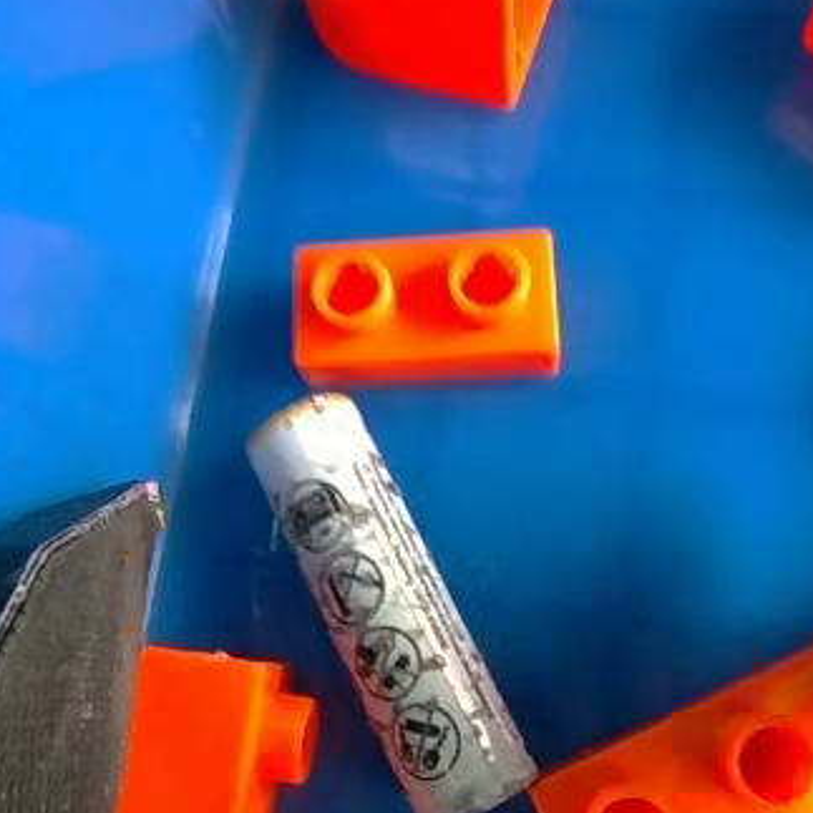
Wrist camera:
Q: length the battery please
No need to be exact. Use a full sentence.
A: Measured end to end, the battery is approximately 2 inches.
